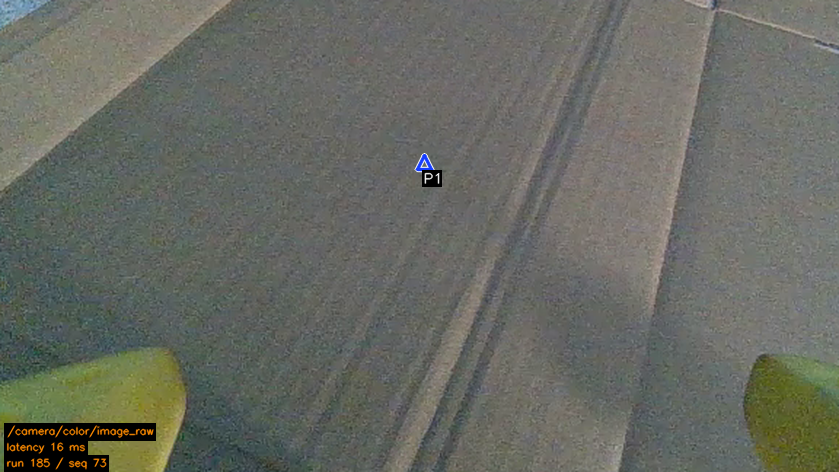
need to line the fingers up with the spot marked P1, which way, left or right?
Left.
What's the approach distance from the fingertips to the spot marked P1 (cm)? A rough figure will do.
12 centimeters.
